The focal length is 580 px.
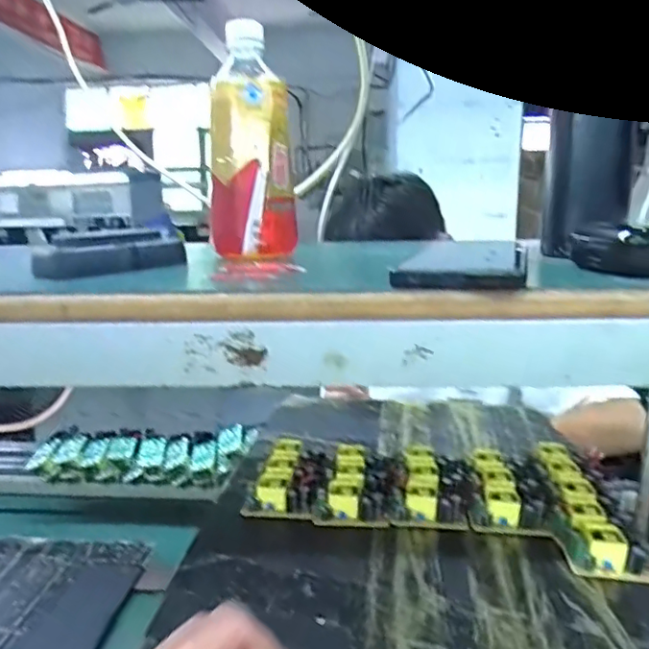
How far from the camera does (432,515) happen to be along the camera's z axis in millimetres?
483

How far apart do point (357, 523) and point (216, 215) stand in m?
0.29

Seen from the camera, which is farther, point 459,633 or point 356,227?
point 356,227

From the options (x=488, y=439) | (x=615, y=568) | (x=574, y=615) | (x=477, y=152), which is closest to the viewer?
(x=574, y=615)

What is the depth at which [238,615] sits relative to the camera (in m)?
0.26

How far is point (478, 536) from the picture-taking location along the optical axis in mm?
467

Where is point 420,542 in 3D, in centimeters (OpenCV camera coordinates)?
(7.7, 17.4, 46.1)

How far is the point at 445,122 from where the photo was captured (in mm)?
2381

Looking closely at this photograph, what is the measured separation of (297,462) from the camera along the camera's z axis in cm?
55.5

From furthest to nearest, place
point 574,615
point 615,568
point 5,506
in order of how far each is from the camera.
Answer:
1. point 5,506
2. point 615,568
3. point 574,615

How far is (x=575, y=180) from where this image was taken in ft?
1.49

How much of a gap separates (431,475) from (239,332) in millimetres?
270

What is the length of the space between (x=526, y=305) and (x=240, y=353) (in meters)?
0.17

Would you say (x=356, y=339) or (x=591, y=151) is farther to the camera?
(x=591, y=151)

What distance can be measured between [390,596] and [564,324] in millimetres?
219

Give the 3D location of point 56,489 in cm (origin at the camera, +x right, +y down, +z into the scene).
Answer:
(-40.4, 24.8, 87.0)

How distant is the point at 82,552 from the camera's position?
2.583ft

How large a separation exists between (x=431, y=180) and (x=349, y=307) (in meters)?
2.28

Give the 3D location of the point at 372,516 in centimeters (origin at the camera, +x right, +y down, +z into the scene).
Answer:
(4.0, 16.2, 48.7)

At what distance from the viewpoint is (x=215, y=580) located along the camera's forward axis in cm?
42.2

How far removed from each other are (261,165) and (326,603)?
0.33 meters

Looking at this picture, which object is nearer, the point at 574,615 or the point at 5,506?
the point at 574,615

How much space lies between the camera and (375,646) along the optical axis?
35.7cm
